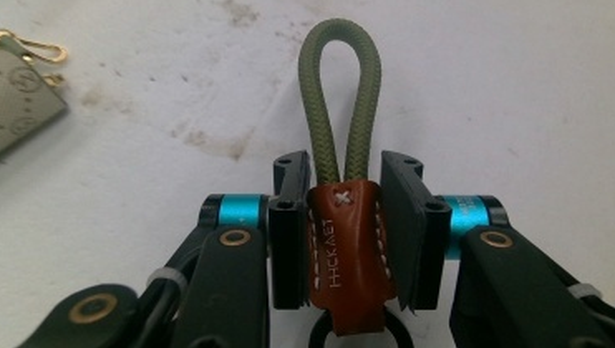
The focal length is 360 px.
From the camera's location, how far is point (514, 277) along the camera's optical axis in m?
0.061

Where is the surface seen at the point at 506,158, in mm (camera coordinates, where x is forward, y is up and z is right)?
(133, 6, 74)

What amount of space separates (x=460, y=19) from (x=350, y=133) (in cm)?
10.1

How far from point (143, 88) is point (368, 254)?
11.9 cm

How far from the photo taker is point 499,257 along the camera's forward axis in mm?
67

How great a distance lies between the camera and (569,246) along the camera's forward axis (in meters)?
0.118

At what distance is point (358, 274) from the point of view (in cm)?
8.6

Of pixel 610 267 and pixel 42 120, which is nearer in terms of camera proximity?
pixel 610 267

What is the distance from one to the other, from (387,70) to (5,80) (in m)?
0.141

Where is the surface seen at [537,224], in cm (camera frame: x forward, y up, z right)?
(12.1, -1.7, 7.9)

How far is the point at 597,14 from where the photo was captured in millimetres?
165

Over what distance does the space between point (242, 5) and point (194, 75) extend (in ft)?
0.151

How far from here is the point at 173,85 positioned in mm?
152

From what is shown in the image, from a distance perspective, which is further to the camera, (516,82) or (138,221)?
(516,82)

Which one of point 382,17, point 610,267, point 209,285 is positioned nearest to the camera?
point 209,285

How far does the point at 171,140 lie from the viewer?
0.140 metres

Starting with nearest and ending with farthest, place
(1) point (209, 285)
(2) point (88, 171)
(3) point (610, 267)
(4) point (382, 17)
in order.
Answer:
1. (1) point (209, 285)
2. (3) point (610, 267)
3. (2) point (88, 171)
4. (4) point (382, 17)

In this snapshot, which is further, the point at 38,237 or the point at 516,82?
the point at 516,82

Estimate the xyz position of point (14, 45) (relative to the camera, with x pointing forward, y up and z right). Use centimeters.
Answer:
(14.0, 5.0, -11.3)

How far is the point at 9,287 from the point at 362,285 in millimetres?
115

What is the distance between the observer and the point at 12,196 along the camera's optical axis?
0.431ft

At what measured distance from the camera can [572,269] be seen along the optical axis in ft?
0.375

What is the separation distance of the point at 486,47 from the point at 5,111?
190 millimetres
